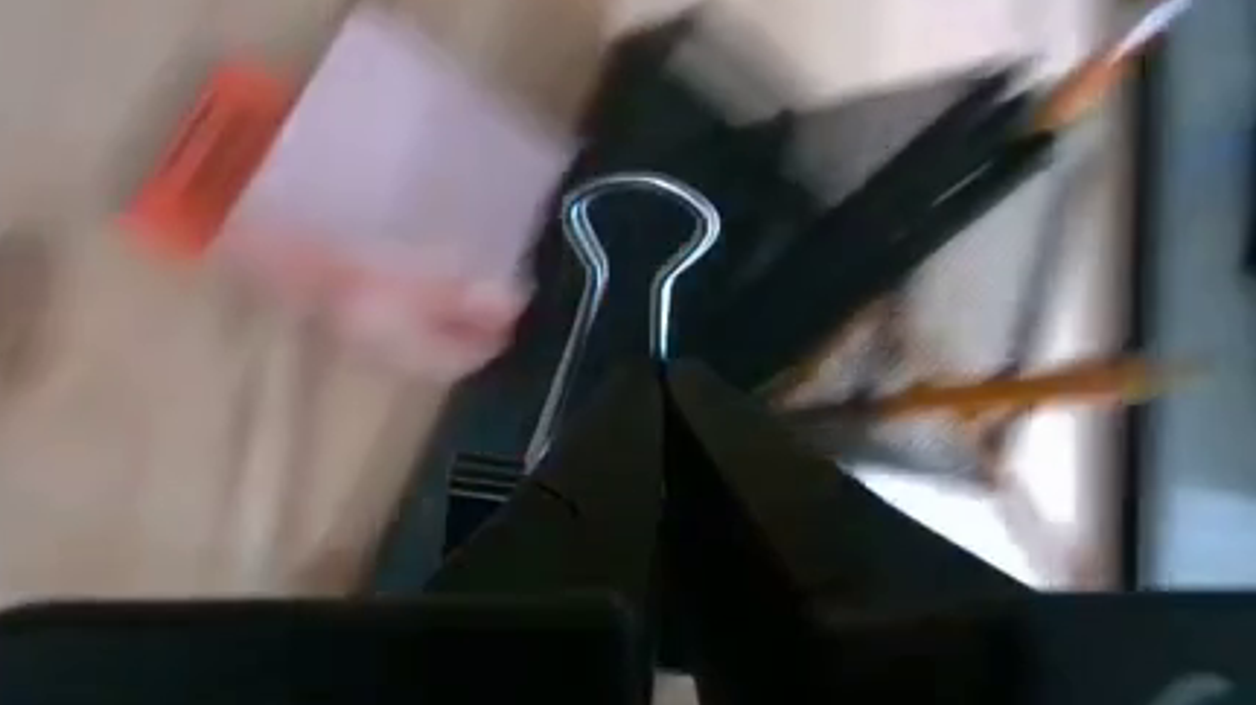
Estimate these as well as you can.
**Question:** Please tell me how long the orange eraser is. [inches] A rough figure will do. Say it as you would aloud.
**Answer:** two inches

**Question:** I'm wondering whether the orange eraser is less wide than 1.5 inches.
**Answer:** yes

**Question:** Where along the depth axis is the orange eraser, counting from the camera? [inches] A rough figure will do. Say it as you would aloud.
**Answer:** nine inches

